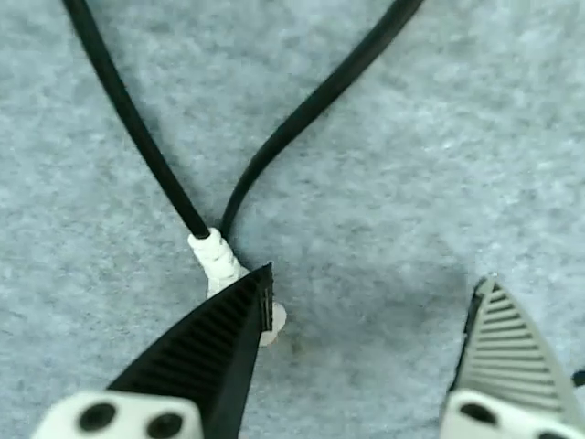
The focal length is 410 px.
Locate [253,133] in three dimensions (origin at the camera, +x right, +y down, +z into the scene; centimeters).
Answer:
(-0.9, -2.1, 10.0)

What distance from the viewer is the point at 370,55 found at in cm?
8.6

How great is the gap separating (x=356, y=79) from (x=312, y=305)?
0.256ft

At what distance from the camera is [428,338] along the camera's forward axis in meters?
0.15

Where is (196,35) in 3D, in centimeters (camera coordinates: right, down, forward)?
(-2.0, -3.9, 8.6)

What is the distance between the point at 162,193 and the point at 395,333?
0.308 feet

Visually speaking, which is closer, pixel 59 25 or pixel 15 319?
pixel 59 25

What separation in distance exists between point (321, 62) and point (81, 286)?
10.7 centimetres

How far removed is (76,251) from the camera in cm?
12.8

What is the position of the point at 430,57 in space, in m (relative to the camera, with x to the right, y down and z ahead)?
(0.029, -0.034, 0.087)

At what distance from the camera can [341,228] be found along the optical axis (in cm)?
11.8

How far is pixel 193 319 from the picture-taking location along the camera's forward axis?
10.2cm

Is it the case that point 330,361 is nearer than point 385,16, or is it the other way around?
point 385,16

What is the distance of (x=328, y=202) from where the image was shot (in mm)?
113

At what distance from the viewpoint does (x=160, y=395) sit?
0.08 m

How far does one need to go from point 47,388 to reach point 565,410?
0.20m

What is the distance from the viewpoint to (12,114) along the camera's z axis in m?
0.10

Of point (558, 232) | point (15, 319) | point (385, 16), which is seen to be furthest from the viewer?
point (15, 319)

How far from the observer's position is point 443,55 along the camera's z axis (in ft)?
0.29

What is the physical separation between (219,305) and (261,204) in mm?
29

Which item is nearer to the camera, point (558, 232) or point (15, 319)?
point (558, 232)

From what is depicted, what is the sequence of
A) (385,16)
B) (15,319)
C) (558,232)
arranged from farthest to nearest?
(15,319) > (558,232) > (385,16)

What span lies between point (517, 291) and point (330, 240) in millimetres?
64
